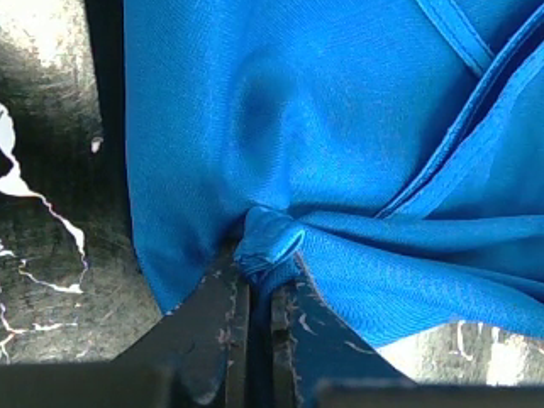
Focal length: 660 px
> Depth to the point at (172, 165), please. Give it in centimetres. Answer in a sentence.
Seen from the camera, the point at (172, 165) lies at a depth of 14 centimetres.
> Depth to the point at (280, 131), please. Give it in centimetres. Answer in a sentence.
Seen from the camera, the point at (280, 131) lies at a depth of 15 centimetres.
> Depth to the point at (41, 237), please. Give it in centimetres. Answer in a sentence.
Seen from the camera, the point at (41, 237) lies at a depth of 14 centimetres.
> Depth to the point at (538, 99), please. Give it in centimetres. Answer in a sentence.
Seen from the camera, the point at (538, 99) lies at a depth of 20 centimetres.
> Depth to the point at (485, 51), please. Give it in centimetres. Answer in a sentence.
Seen from the camera, the point at (485, 51) lies at a depth of 18 centimetres.
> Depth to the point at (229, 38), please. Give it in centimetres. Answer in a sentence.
Seen from the camera, the point at (229, 38) lies at a depth of 14 centimetres.
